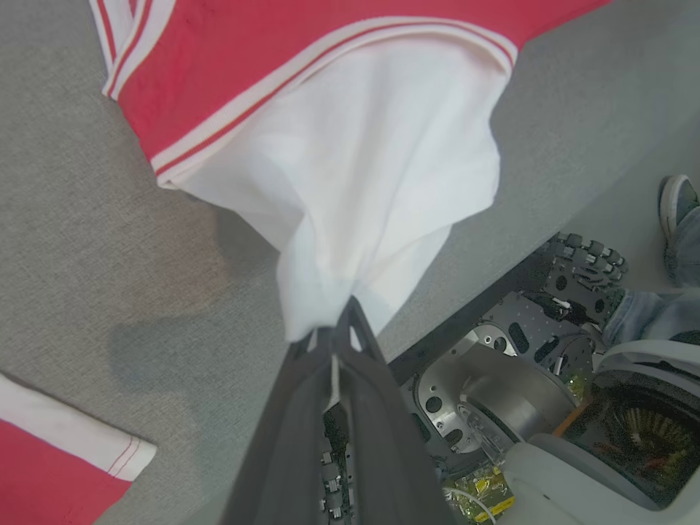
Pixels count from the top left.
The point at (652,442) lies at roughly 33.4 centimetres from the camera.
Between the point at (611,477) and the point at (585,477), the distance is 2.0 centimetres.
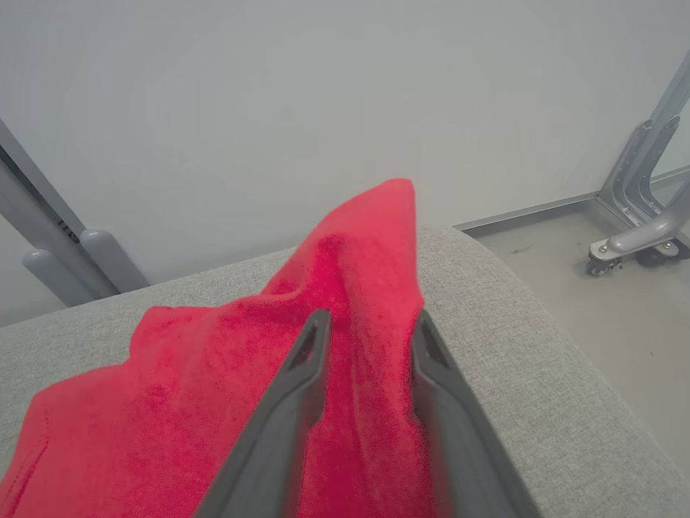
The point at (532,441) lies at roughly 19.0 centimetres from the camera.
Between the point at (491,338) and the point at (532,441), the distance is 6.6 centimetres.
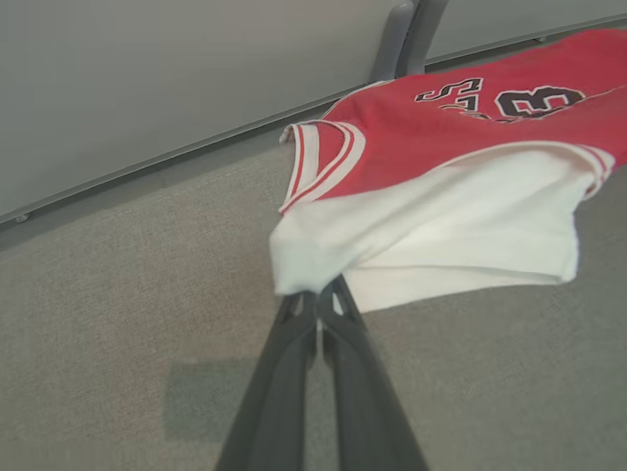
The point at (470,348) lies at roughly 23.2 centimetres from the camera.
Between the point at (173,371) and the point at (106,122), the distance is 38.7 centimetres.
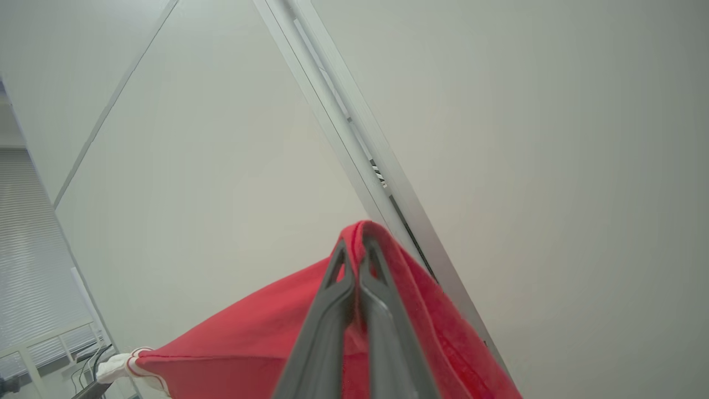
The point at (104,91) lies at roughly 62.5 centimetres from the camera.
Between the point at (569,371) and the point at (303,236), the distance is 41.2 centimetres.
